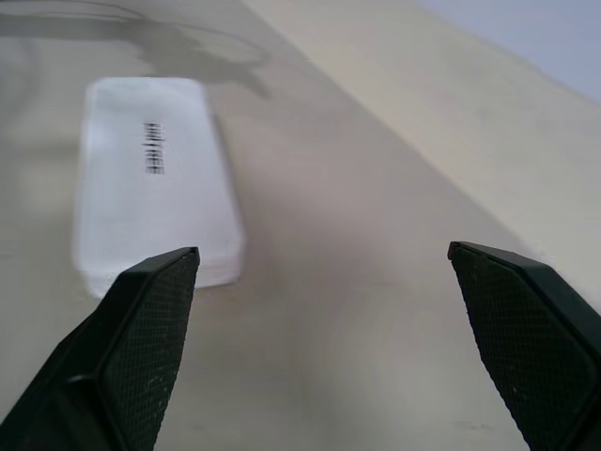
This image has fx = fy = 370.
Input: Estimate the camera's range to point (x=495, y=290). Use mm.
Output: 81 millimetres
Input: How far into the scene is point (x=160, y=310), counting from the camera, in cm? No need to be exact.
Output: 7 centimetres
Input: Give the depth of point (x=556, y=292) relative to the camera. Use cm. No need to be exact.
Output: 7 centimetres
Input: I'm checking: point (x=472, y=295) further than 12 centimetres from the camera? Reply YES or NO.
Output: NO
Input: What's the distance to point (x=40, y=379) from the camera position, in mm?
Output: 55 millimetres
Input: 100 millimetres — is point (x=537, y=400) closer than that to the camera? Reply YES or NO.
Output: YES
